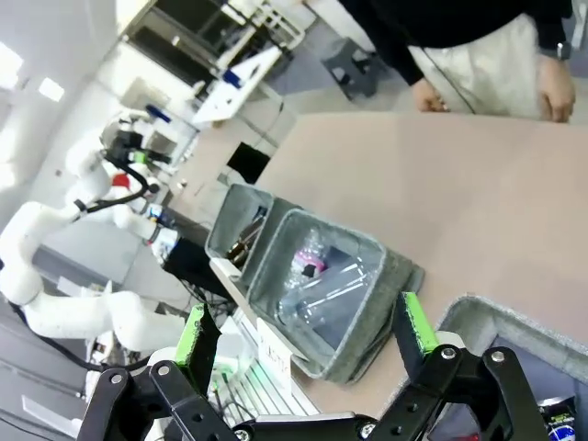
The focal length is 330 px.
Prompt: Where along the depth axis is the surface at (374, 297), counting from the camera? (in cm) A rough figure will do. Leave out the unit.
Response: 39

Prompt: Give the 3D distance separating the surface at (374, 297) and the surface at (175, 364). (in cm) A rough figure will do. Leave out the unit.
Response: 33

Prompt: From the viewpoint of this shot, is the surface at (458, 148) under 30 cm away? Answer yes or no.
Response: no

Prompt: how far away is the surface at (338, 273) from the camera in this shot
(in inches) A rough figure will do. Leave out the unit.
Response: 22

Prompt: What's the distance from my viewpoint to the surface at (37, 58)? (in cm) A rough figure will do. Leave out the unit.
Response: 214

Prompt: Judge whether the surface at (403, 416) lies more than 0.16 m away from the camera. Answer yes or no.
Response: no

